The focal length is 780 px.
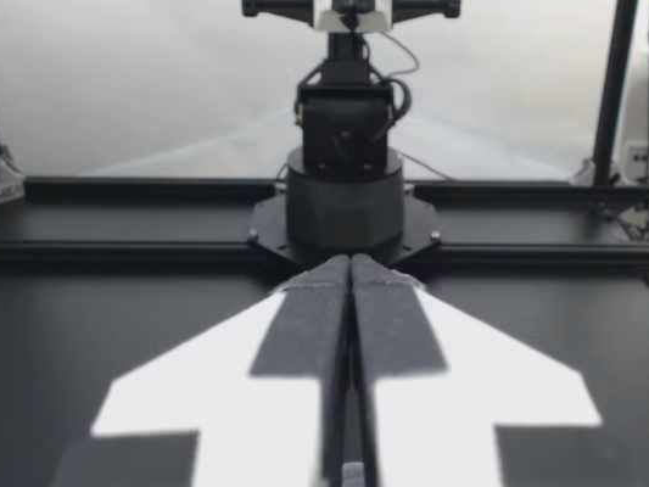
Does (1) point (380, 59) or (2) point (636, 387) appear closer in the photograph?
(2) point (636, 387)

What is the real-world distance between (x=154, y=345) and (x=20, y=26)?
525mm

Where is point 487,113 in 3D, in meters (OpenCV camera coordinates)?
(0.220, -0.176, 1.041)

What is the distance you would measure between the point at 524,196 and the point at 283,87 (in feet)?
1.146

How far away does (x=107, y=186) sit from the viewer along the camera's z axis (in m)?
0.969

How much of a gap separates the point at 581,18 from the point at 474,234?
0.338 m

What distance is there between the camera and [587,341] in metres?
0.672

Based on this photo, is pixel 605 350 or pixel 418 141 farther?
pixel 418 141

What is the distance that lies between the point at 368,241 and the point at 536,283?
0.172m

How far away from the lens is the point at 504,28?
3.229ft

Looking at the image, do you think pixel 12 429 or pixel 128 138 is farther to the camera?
pixel 128 138

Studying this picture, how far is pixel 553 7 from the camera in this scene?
0.968m

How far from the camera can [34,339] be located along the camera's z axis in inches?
27.50

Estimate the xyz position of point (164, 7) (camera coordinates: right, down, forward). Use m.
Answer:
(-0.200, -0.297, 0.986)

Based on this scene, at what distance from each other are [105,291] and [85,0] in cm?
41.5

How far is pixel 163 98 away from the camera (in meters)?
1.040

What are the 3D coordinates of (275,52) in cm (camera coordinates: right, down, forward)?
(-6.3, -24.9, 101.8)

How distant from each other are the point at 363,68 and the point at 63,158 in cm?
53.7

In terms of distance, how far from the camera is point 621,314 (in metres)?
0.709

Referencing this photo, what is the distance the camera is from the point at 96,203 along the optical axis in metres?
0.951

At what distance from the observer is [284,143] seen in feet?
3.528
